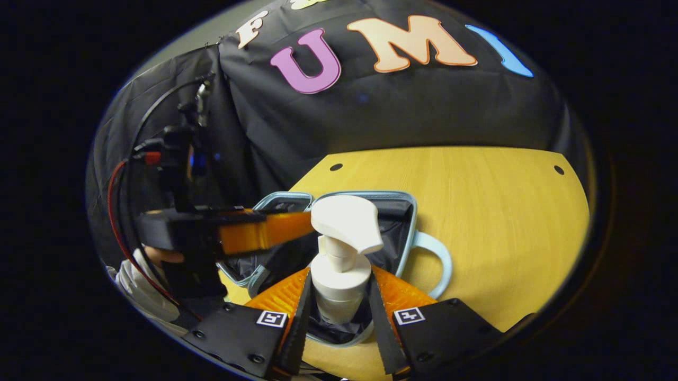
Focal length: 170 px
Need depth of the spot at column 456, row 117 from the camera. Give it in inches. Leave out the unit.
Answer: 16.4
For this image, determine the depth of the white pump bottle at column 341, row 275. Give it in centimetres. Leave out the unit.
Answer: 10.6
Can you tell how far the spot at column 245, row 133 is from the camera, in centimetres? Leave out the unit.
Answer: 82.1
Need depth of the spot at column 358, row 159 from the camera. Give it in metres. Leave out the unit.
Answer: 0.648
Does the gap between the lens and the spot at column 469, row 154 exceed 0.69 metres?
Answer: No
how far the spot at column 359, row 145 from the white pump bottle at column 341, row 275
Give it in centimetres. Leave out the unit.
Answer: 65.0
